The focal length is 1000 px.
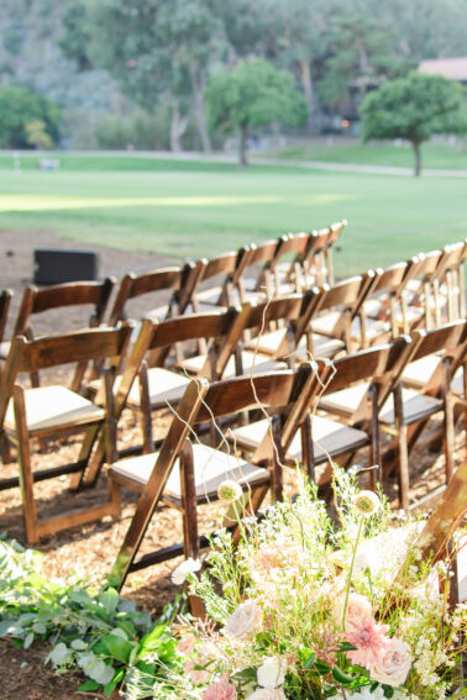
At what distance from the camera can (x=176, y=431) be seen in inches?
139

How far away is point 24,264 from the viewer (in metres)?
15.5

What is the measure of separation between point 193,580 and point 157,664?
0.84m

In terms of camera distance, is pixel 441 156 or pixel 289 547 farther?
pixel 441 156

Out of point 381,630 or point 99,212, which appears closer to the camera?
point 381,630

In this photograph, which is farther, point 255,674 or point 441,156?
point 441,156

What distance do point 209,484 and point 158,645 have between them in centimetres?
75

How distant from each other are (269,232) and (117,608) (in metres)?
16.0

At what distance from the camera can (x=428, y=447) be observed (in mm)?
5976

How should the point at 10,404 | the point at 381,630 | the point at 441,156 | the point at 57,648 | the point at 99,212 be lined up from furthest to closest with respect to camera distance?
the point at 441,156
the point at 99,212
the point at 10,404
the point at 57,648
the point at 381,630

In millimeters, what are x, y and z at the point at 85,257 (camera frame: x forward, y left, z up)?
(12402, 1790, 1121)

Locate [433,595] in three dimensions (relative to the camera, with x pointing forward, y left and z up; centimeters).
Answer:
(245, -50, -62)

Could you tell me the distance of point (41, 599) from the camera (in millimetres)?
3842

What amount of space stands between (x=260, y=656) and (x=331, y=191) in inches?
1265

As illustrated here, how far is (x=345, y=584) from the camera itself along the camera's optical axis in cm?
252

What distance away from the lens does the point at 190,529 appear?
3.62 meters

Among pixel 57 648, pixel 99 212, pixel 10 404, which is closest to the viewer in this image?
pixel 57 648

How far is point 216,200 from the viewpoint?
2970cm

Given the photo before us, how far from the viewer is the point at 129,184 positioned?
1551 inches

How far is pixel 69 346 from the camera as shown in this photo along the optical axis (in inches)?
181

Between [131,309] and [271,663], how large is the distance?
9.35 meters

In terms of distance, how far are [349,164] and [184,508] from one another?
5765cm

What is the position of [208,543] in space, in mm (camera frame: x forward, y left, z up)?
(4301, 110, -843)
